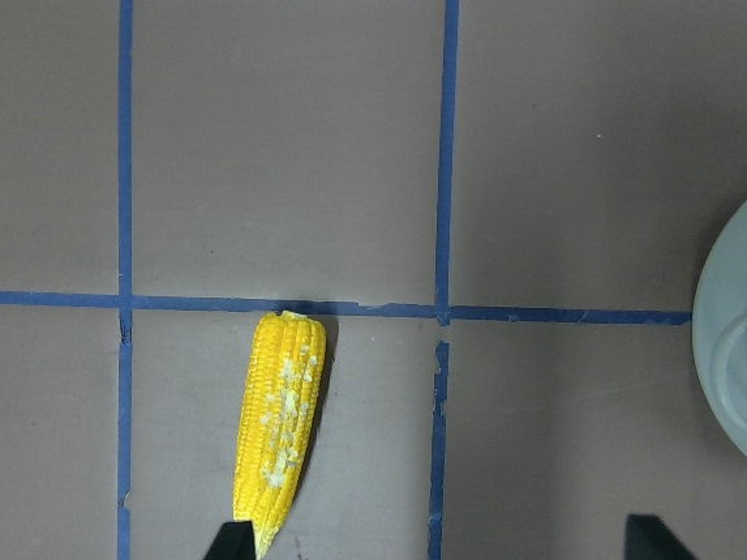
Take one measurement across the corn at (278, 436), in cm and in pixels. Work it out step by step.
Actual span ≈ 4.8 cm
Edges: (239, 430), (307, 442)
Apparent span = sqrt((307 - 239)^2 + (442 - 430)^2) = 69 px
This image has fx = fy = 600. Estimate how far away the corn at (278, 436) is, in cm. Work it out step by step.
Depth = focal length * actual span / apparent span = 600 * 4.8 / 69 = 41.7 cm
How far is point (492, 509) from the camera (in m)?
0.454
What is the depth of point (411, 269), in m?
0.446
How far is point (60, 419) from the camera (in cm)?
46.2
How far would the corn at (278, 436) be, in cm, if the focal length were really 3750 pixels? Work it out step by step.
Depth = focal length * actual span / apparent span = 3750 * 4.8 / 69 = 260.9 cm
